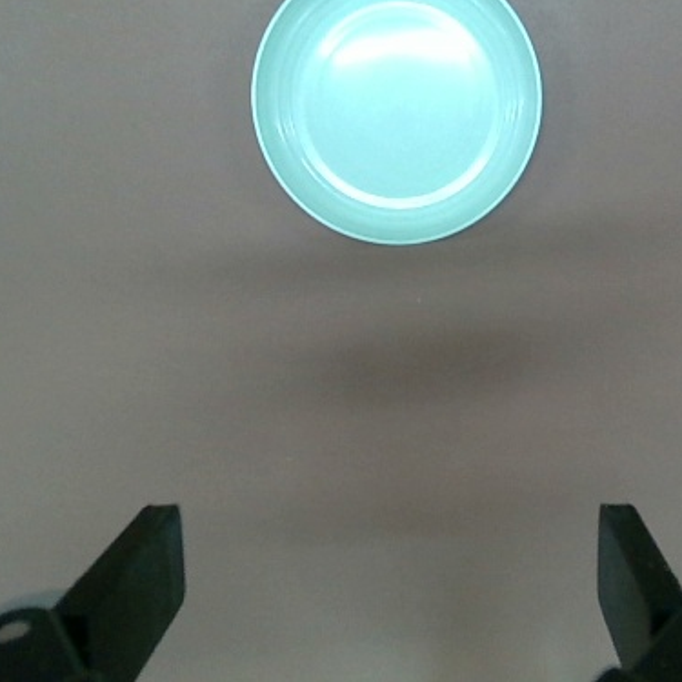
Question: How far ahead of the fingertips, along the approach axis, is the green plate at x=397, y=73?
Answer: approx. 34.6 cm

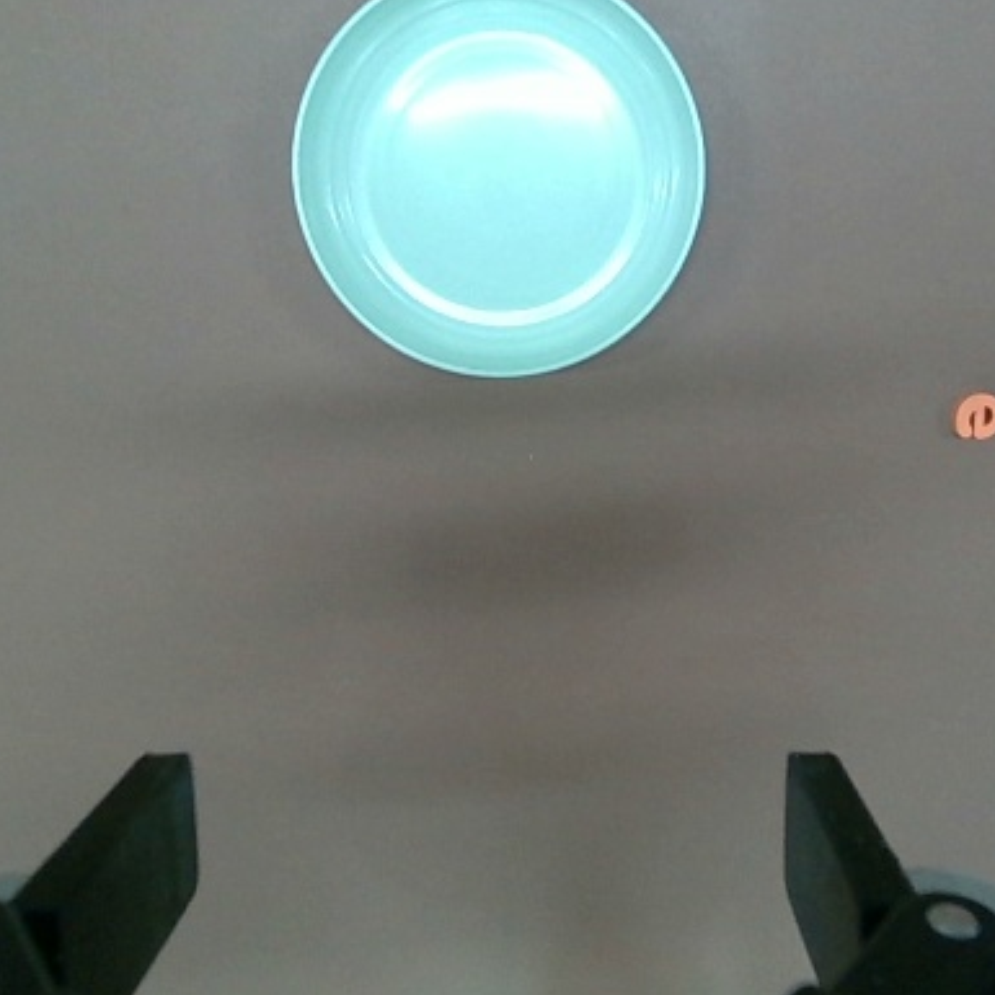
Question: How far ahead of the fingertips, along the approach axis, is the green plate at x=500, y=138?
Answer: approx. 34.6 cm

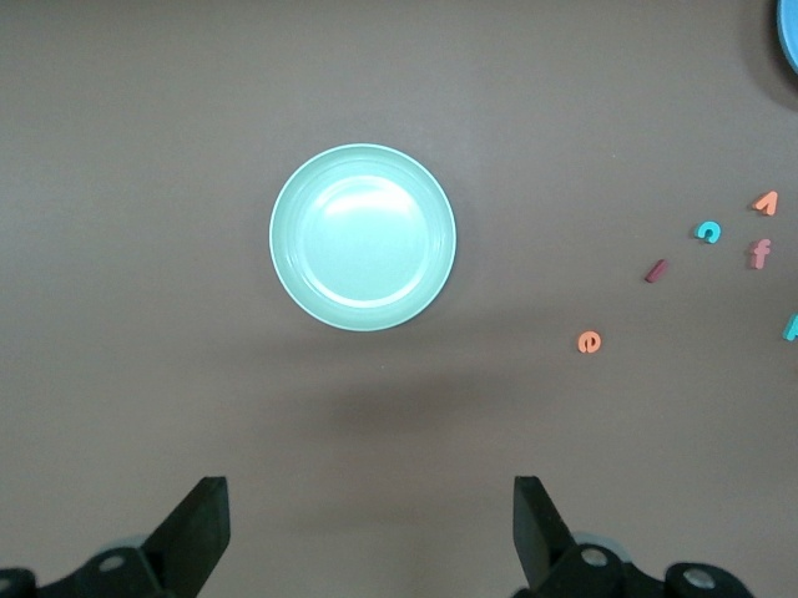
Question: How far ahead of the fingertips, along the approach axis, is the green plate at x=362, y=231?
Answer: approx. 37.8 cm

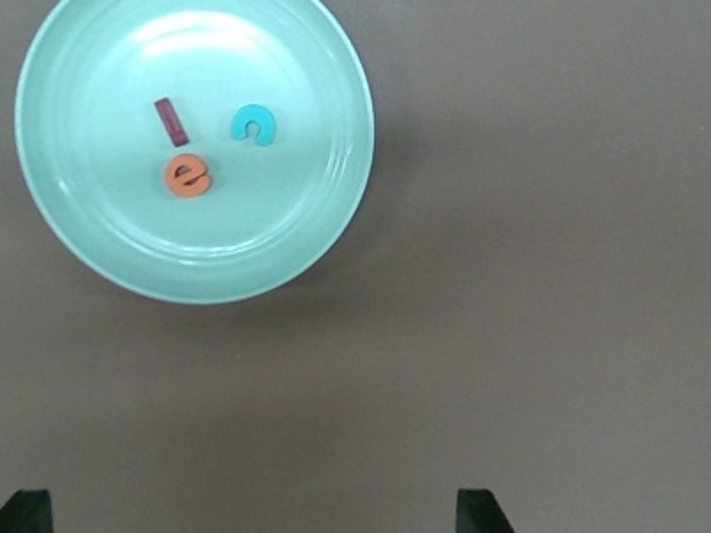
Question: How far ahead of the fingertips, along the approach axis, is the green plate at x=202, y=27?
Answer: approx. 23.3 cm

